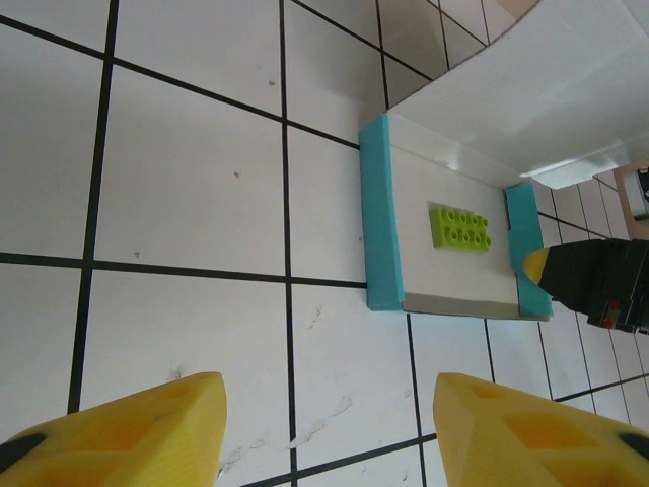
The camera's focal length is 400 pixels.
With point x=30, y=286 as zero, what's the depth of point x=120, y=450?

Approx. -92 mm.

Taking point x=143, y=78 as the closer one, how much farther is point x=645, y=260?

Approx. 80 mm.

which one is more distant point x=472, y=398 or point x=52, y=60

Point x=52, y=60.

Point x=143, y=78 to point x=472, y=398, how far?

Approx. 204 mm.

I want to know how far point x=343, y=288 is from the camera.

Approx. 250 mm.

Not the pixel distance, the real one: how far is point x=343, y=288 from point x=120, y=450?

Approx. 195 mm.

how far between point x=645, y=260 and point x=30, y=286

Approx. 362 mm.

